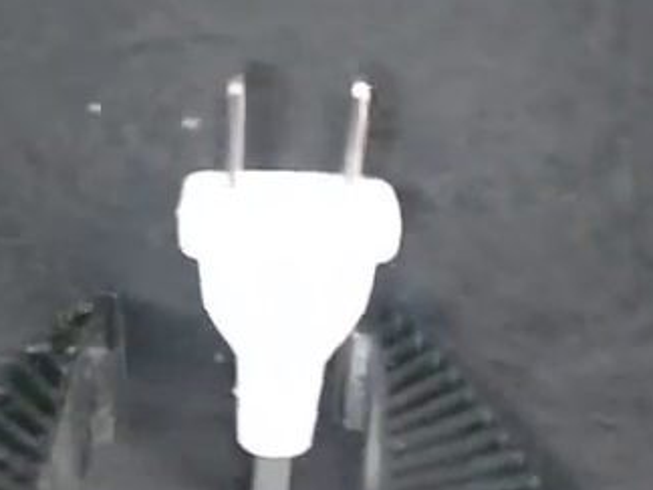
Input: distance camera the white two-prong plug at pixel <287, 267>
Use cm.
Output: 10.1 cm.
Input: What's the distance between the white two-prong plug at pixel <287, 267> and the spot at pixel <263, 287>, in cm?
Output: 0.4 cm.
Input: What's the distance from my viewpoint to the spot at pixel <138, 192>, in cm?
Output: 10.7 cm.
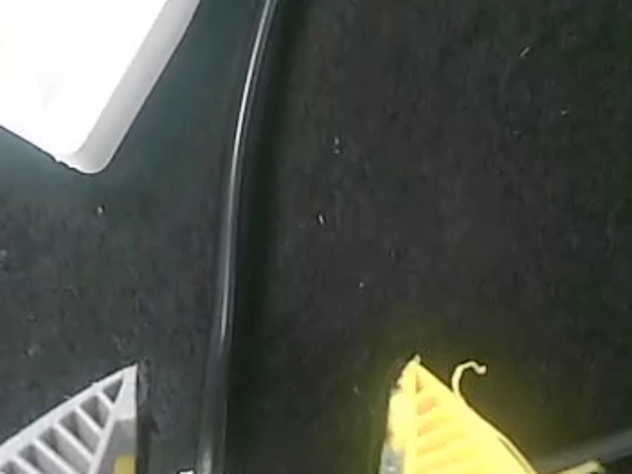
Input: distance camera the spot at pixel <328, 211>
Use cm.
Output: 15.1 cm.
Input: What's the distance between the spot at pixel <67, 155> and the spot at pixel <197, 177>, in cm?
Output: 2.5 cm.
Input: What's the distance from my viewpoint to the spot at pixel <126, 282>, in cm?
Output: 14.7 cm.
